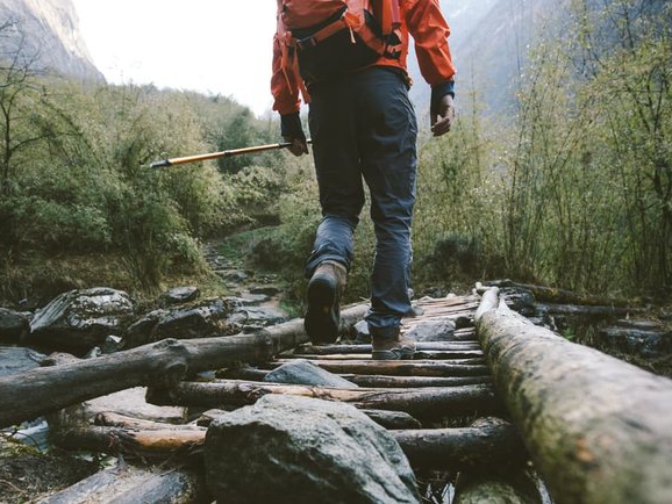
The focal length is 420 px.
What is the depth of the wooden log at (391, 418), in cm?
144.2
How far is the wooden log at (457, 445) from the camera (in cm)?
122.9
